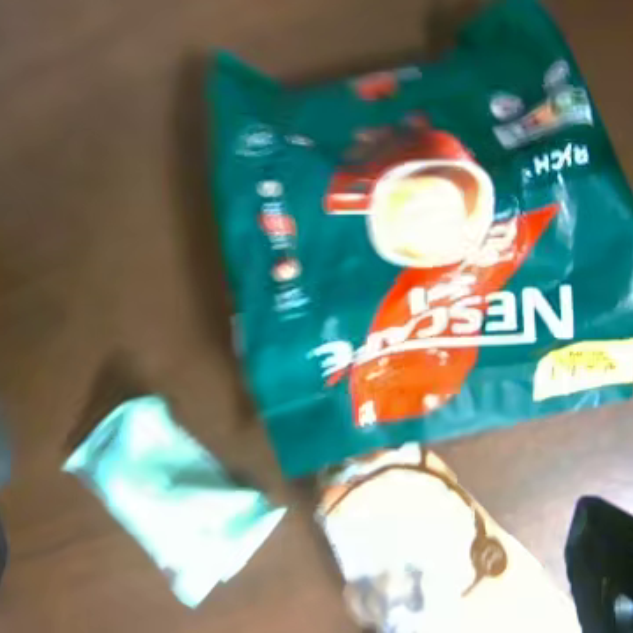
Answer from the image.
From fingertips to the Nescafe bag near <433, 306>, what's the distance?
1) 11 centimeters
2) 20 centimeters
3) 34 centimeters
2) 20 centimeters
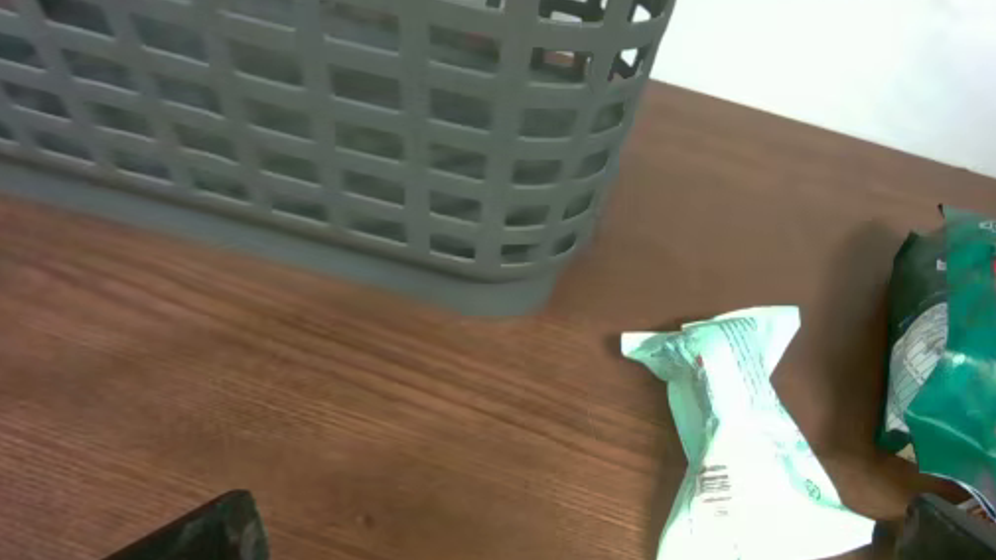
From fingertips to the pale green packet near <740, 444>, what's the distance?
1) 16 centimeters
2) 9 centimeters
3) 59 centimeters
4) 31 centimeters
1) 16 centimeters
